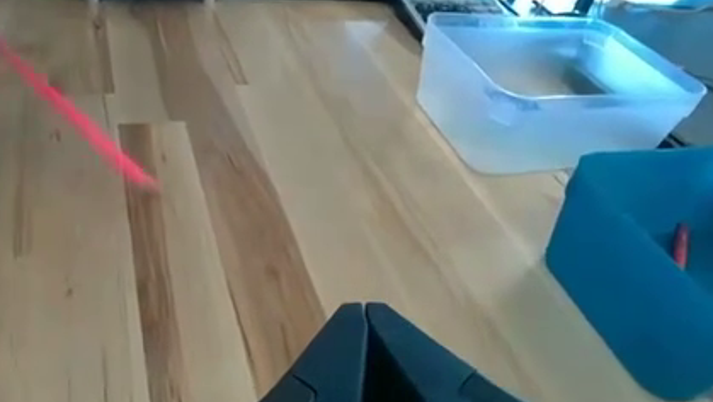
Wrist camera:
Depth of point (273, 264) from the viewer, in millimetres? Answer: 294 millimetres.
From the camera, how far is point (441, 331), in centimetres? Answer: 28.4 centimetres.
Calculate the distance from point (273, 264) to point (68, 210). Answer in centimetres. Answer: 11.7 centimetres.
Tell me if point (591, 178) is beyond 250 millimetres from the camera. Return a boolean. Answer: True
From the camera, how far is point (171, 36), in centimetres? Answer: 46.8 centimetres.
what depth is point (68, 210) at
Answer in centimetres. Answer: 29.2 centimetres.
